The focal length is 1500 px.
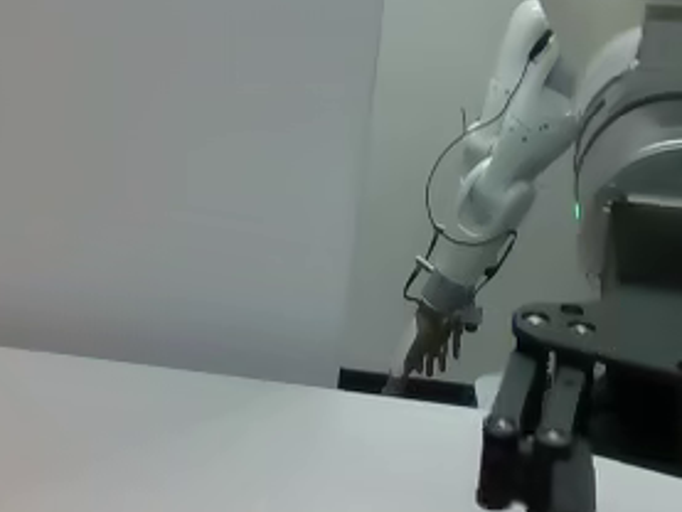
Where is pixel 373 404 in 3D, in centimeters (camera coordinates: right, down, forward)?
(1.6, 7.6, 77.2)

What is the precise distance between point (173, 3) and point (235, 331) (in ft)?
0.608

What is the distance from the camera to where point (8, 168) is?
811 millimetres

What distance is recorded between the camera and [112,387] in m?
0.753

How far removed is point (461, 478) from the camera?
27.29 inches

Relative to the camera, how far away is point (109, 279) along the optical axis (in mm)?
829

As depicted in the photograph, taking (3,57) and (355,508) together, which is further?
(3,57)

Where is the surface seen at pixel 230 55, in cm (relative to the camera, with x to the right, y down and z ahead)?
(-5.9, -10.7, 79.4)

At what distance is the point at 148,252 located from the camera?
824 mm

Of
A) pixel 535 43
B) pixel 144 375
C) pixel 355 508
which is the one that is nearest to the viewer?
pixel 355 508

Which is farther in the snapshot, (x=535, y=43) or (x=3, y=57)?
(x=535, y=43)

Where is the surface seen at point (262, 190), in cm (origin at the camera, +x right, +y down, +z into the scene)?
(-4.3, -3.6, 81.4)

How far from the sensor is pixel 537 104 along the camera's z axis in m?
1.849

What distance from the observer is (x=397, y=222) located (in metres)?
2.571

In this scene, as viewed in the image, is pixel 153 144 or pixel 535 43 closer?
pixel 153 144

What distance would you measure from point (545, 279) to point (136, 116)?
1.706 metres

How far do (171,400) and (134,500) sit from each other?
4.62 inches

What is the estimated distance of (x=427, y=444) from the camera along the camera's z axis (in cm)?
72.8

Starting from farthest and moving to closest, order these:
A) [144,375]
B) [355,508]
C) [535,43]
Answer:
[535,43] → [144,375] → [355,508]

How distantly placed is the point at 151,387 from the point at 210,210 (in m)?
0.111

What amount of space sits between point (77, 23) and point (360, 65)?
0.499ft

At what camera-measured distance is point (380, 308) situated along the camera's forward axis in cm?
235.3

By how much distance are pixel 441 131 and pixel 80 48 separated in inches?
69.34
